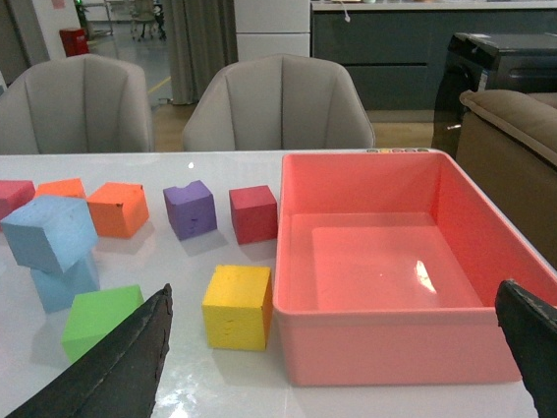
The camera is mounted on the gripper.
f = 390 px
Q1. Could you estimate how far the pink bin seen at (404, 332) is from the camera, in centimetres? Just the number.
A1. 31.6

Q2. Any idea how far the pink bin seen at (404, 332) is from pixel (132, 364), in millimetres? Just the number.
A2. 280

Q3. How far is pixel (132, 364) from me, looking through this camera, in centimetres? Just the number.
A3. 7.9

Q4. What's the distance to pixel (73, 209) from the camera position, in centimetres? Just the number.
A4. 41.8

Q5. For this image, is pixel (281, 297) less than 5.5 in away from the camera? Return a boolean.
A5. false

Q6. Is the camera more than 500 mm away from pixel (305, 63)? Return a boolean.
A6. true

